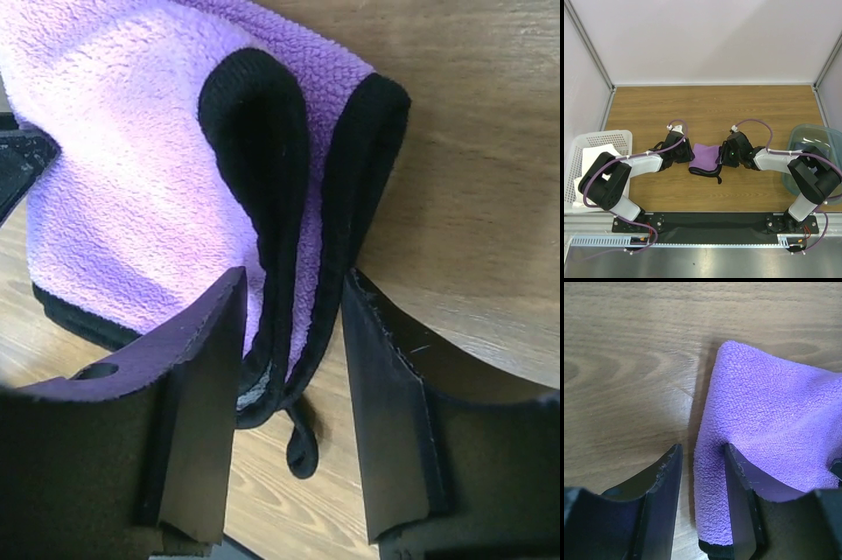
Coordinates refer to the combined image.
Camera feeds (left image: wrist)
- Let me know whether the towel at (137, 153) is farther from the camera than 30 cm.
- No.
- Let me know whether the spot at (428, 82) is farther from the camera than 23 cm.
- No.
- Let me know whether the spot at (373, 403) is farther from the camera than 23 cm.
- No.
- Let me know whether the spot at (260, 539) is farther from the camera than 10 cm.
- Yes.
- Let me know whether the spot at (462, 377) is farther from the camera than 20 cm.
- No.
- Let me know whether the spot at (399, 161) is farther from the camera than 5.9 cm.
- Yes.
